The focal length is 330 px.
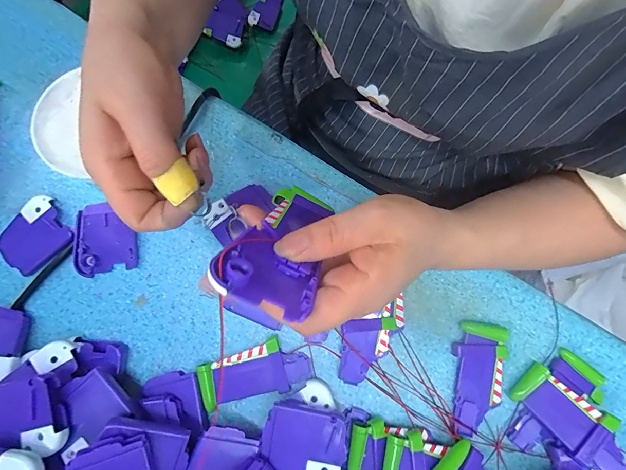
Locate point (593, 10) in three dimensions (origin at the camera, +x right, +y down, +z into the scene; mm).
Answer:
(139, -112, 164)

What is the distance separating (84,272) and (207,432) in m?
0.173

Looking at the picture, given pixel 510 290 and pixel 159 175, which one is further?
pixel 510 290

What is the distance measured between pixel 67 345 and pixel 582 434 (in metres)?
0.405

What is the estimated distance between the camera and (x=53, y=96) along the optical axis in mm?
293

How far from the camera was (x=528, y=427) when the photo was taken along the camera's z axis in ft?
0.892

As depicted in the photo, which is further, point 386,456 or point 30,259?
point 30,259

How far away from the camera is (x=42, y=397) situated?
0.729 feet

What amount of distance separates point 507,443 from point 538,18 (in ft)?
0.994

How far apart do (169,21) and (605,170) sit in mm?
312

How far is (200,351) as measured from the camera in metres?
0.282

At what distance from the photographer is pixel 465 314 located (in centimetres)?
28.8

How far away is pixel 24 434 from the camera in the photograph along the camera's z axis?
22.1 cm

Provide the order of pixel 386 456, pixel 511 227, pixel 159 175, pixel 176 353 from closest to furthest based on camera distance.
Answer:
pixel 159 175 < pixel 511 227 < pixel 386 456 < pixel 176 353

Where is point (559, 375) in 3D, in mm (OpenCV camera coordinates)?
(206, 117, 275)

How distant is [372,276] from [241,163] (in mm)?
194

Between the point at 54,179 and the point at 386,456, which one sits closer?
the point at 386,456

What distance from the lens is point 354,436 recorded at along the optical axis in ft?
0.838

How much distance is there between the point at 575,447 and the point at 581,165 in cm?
21.4

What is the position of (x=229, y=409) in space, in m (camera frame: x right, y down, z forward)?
(-0.070, 0.145, 0.274)

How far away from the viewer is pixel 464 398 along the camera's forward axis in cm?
27.3

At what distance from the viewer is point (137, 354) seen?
0.280 m

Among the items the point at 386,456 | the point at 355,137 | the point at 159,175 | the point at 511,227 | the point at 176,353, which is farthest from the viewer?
the point at 355,137
